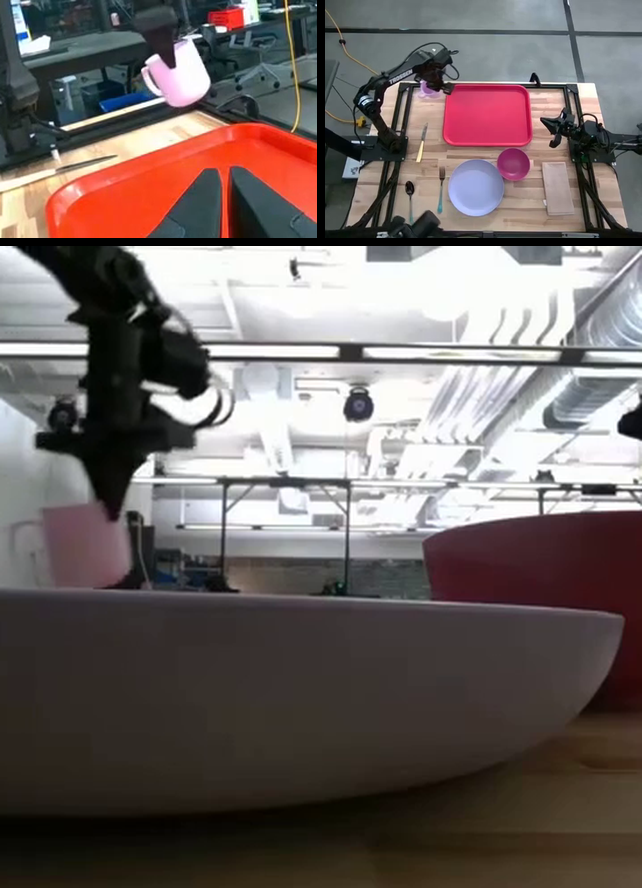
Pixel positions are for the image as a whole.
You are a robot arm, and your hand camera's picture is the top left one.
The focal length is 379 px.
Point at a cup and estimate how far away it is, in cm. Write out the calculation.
Position in the image: (178, 72)
Edge pixels: (150, 89), (202, 63)
Apparent size = √((202 - 150)² + (89 - 63)²) = 58 px
Physical size ≈ 9.6 cm
Distance = focal length × physical size / apparent size = 379 × 9.6 / 58 = 62.7 cm
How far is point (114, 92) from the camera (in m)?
3.77
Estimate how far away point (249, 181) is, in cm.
9.2
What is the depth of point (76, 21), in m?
3.49
